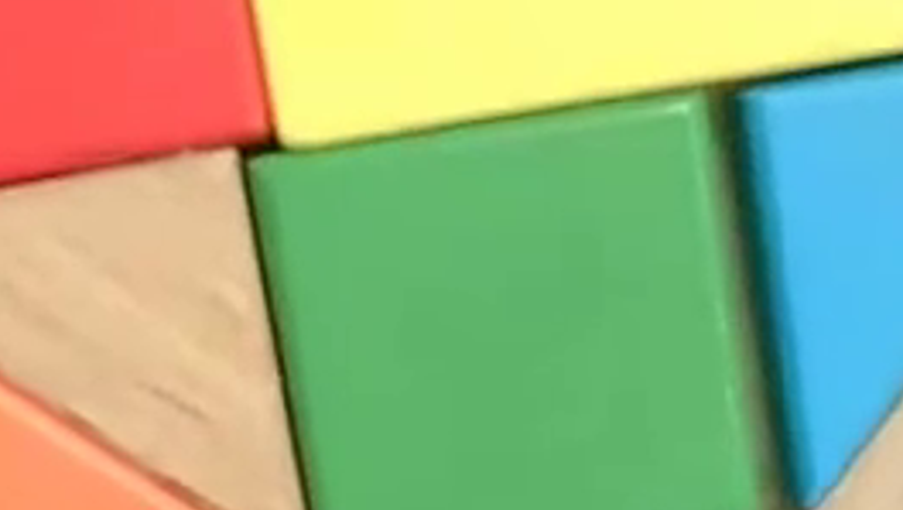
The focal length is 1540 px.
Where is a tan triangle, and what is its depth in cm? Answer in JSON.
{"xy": [107, 289], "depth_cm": 11.8}
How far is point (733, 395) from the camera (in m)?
0.12
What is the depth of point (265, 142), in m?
0.12
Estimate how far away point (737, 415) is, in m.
0.12
